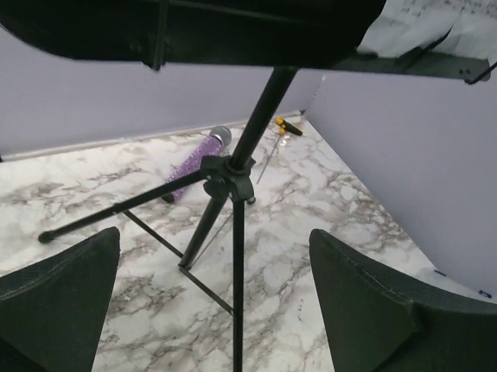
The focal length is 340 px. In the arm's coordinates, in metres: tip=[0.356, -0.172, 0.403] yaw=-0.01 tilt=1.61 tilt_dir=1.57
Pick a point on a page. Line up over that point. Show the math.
Page: pixel (423, 12)
Where the gripper would land: below the image
Offset right in the image ≈ 0.114 m
Offset up in the image ≈ 0.151 m
Image right, in the arm's axes = (cos(yaw), sin(yaw)) = (cos(-0.01), sin(-0.01)) = (1.000, -0.010)
Image up, in the arm's axes = (-sin(yaw), cos(yaw)) = (0.010, 1.000)
Move = offset right * image right + offset up * image up = 0.114 * (1.000, -0.010) + 0.151 * (0.010, 1.000) = (0.116, 0.150) m
Goal = tip + move = (0.356, -0.172) + (0.116, 0.150) = (0.472, -0.022) m
Distance to move = sqrt(0.116^2 + 0.150^2) = 0.190 m
Lined up to begin with (within 0.02 m)? 0.190 >= 0.02, so no
